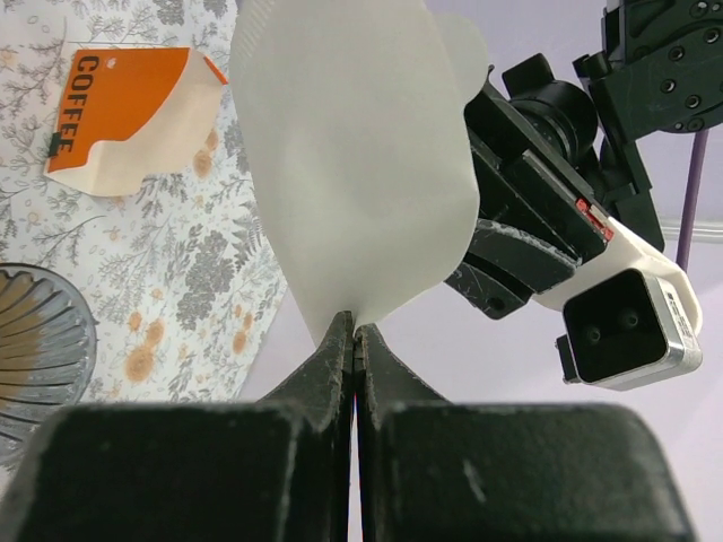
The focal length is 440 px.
point 698,272 to point 259,225 dist (inches) = 28.8
distance from camera to point 17,116 (inches) = 15.0
est. distance point 380,67 to point 661,89 (inches) = 6.3
point 259,225 camera depth (inches) = 30.5
distance between point 17,116 and point 542,177 (inches) = 17.1
more distant: point 555,235 or point 661,89 = point 661,89
